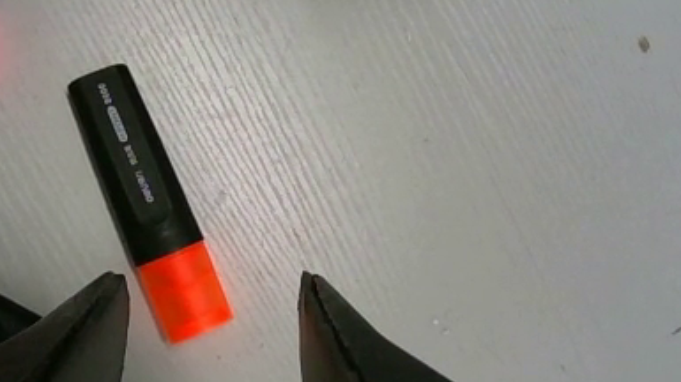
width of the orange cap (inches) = 1.1
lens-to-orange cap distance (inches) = 10.0
